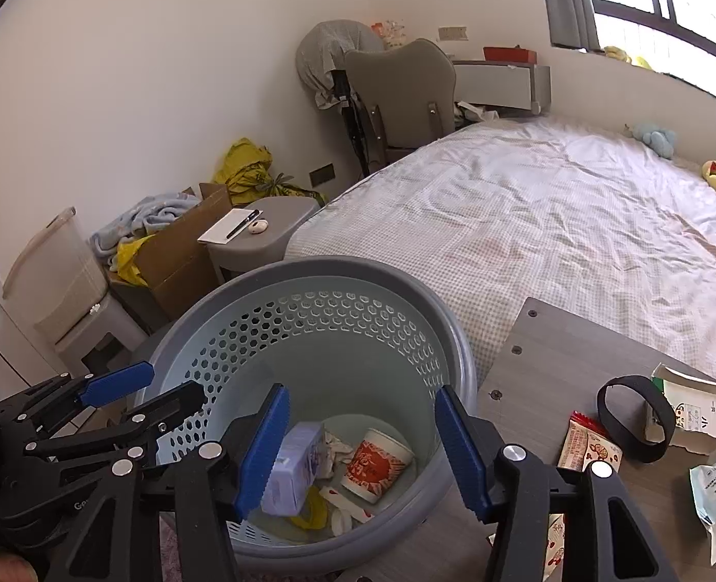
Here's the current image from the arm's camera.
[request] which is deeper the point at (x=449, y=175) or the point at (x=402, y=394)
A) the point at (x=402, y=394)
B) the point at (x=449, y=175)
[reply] B)
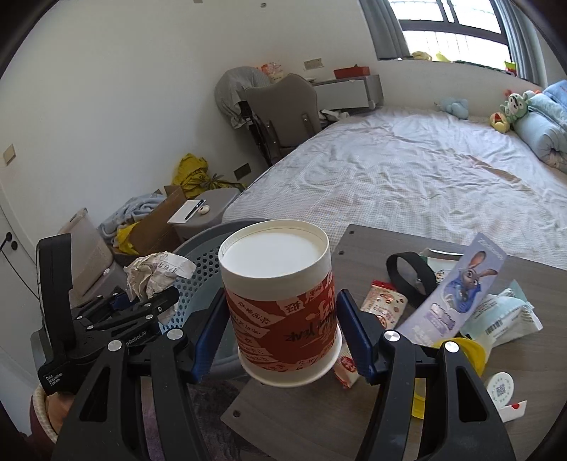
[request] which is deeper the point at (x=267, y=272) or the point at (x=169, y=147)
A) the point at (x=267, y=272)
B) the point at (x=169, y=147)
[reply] B)
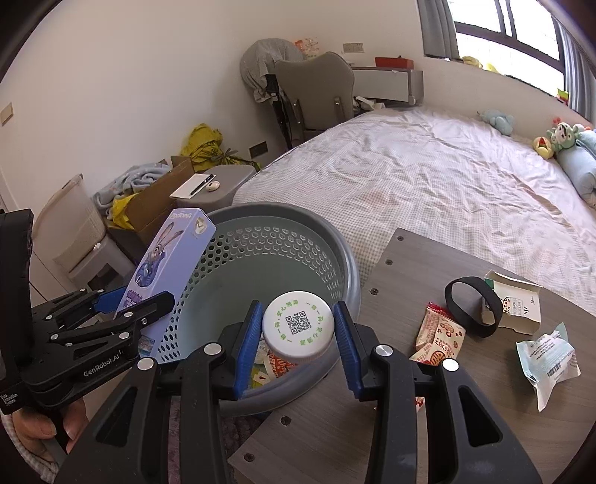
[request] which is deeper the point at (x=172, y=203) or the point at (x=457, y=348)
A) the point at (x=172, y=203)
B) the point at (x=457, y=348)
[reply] A)
